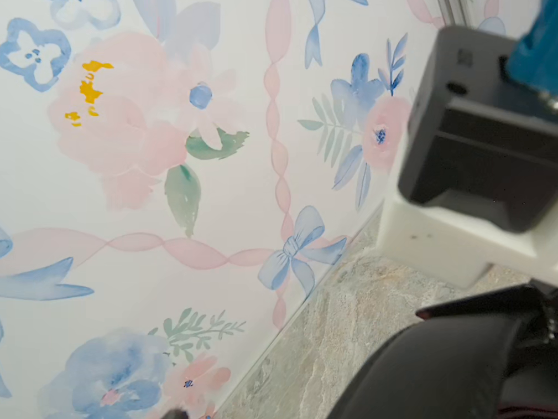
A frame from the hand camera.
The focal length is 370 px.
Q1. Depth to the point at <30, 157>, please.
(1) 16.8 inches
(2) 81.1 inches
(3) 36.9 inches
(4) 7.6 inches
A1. 1

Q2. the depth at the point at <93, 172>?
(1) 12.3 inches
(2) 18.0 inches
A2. 2

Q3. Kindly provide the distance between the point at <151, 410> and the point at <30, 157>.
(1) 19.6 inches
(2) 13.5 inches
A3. 2

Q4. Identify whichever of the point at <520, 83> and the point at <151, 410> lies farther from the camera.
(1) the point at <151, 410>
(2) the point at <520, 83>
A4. 1

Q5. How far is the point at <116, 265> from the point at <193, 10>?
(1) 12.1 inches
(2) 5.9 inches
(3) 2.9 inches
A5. 1

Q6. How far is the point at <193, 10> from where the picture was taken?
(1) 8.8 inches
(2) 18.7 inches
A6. 2

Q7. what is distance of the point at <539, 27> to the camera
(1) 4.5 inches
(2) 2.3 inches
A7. 2

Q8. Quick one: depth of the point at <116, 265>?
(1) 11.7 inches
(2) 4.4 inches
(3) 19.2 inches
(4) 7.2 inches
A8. 3

